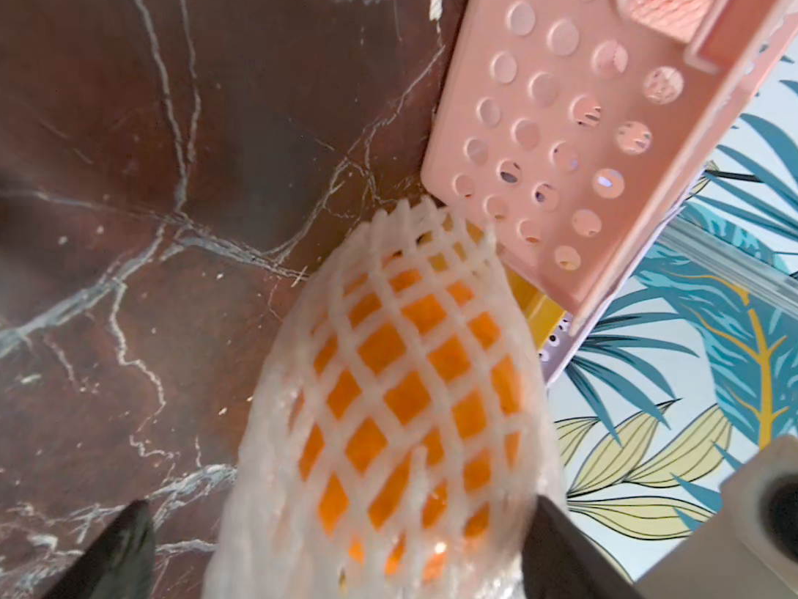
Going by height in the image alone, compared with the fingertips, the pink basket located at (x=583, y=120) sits higher.
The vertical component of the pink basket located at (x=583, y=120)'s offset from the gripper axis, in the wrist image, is 5.2 centimetres up.
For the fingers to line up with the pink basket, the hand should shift 7.3 centimetres to the right.
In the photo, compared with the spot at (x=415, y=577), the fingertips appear higher.
